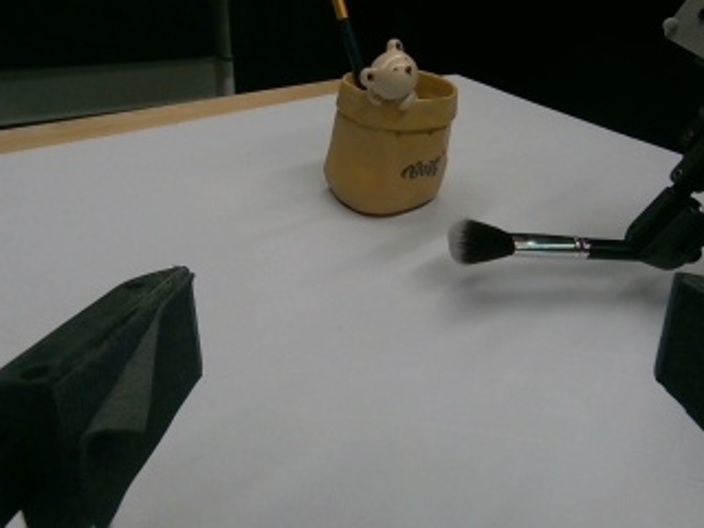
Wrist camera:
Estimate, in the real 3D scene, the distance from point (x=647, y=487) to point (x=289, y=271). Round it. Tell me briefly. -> Somewhere around 19 cm.
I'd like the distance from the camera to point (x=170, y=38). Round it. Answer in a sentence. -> I'd estimate 158 cm.
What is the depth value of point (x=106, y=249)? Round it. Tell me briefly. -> 27 cm, roughly.
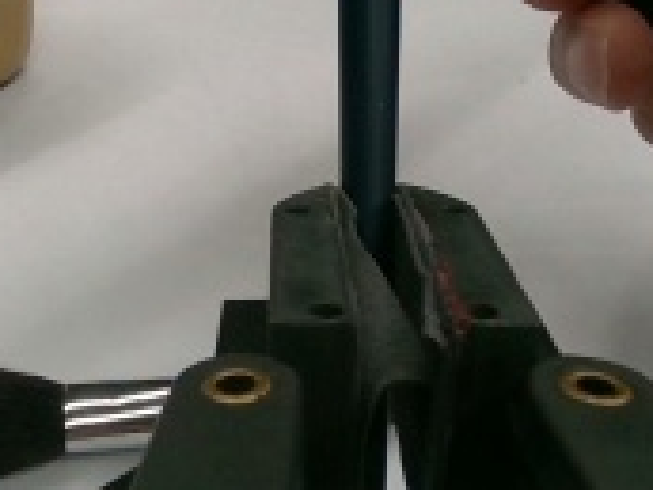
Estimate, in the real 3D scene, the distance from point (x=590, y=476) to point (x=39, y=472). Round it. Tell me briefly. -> Somewhere around 12 cm.
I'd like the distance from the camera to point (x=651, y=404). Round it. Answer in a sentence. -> I'd estimate 7 cm.
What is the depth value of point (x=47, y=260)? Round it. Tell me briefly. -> 20 cm, roughly.
